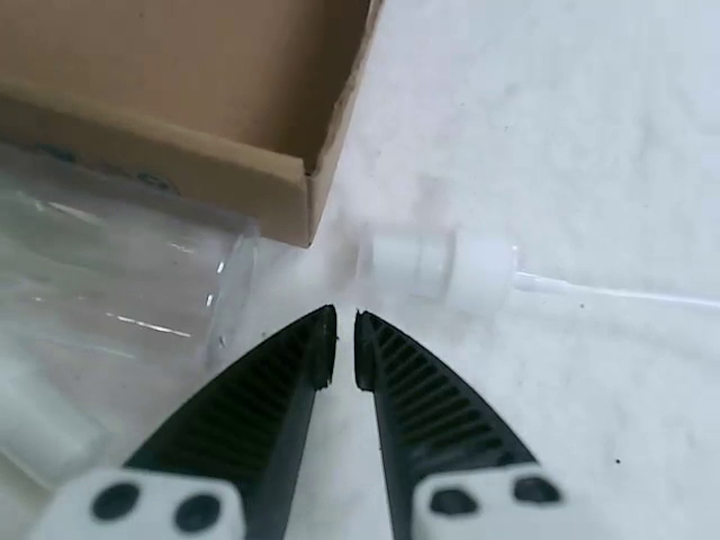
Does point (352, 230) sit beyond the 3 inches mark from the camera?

Yes.

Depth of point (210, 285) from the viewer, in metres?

The distance between the lens and point (210, 285) is 0.151 metres.

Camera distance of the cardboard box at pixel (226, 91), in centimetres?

The estimated depth of the cardboard box at pixel (226, 91) from the camera is 16.6 centimetres.

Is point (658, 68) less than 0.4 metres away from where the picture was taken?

Yes.

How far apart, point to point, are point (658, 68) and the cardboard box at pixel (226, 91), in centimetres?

In the real scene, point (658, 68) and the cardboard box at pixel (226, 91) are separated by 15.6 centimetres, point to point.

